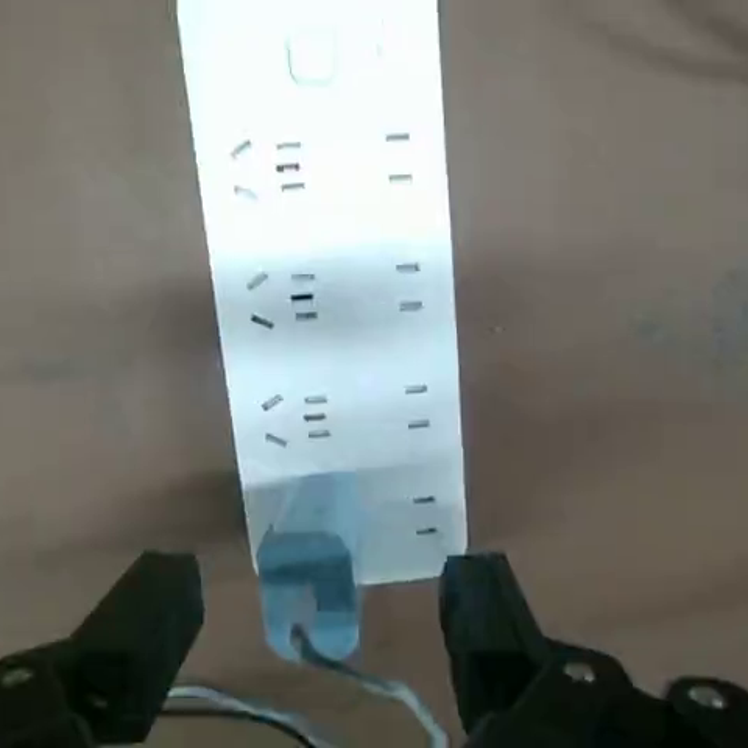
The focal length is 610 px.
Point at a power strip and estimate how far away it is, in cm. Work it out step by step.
Location: (315, 94)
Endpoints: (215, 295), (452, 281)
Span in the image = √((452 - 215)² + (295 - 281)²) = 237 px
Physical span ≈ 8.0 cm
Depth = focal length · physical span / span in the image = 610 · 8.0 / 237 = 20.6 cm
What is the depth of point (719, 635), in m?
0.269
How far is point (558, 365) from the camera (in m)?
0.235
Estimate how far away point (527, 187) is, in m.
0.219
